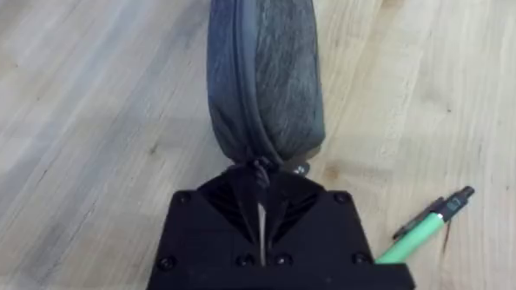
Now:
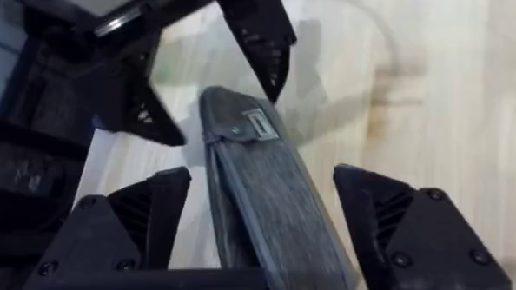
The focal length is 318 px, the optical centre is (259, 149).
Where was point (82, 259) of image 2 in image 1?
on the gripper
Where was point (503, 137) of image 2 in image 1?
[506, 38]
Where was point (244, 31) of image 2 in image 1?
out of view
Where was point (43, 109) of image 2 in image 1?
out of view
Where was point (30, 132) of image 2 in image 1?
out of view
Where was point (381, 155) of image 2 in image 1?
[395, 27]
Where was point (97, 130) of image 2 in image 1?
out of view
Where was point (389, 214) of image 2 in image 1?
on the gripper
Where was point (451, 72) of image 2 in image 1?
out of view
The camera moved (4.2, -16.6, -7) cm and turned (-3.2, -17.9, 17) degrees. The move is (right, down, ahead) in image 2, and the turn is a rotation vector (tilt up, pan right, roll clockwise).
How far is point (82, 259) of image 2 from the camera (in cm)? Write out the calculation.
Match in image 1: it moves with the camera, so can't triangulate
Depth by eye ≈ 11.2 cm
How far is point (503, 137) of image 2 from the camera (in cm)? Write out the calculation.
Match in image 1: (506, 38)
Lens distortion: small
Without the rotation = (506, 38) rotated by (3.2, 17.9, -17) degrees = (663, -144)
Disparity in y = -144 - 137 = -281 px
Pixels from centre = -144 - 149 = -293 px
Depth = (focal length × move down - pixels from centre × move ahead) / disparity = (318 × (-16.6) - (-293) × (-7)) / (-281) = (-5278.8 - 2051) / (-281) = -7329.8 / (-281) = 26.1 cm
